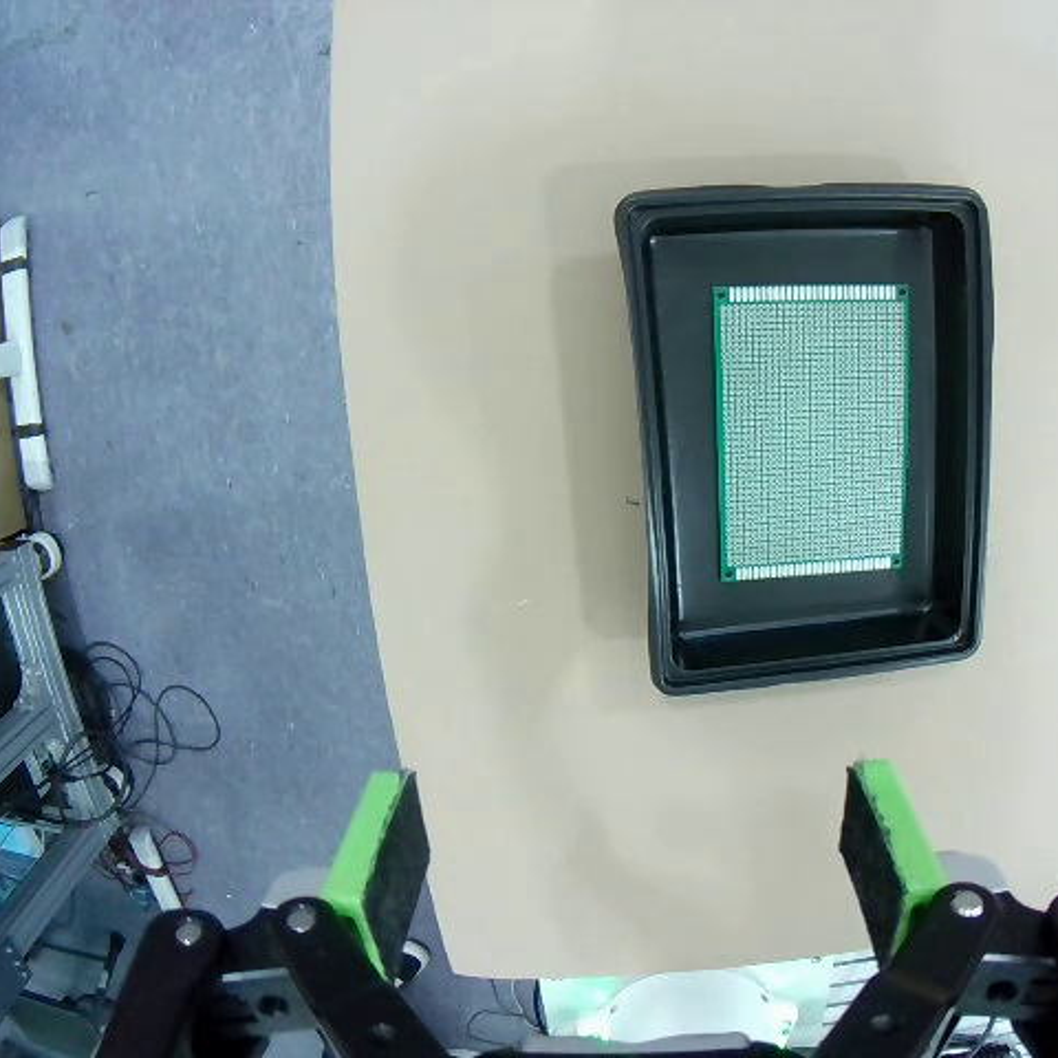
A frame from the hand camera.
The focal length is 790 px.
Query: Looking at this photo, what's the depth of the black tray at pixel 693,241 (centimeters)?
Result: About 29 centimeters.
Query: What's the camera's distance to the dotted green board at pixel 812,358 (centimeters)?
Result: About 30 centimeters.
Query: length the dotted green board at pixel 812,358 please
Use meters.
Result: About 0.12 meters.
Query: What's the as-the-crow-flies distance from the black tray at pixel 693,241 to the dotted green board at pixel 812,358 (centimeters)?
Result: About 7 centimeters.
